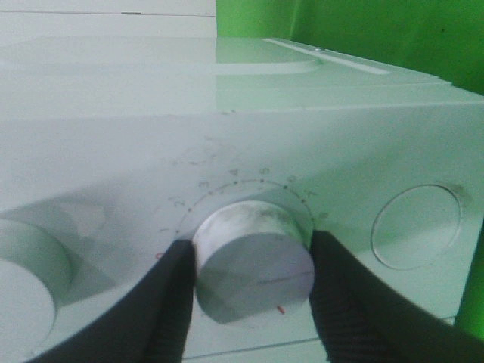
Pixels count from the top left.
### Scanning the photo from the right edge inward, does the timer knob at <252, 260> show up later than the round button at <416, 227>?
yes

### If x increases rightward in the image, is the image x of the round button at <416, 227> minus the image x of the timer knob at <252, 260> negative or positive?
positive

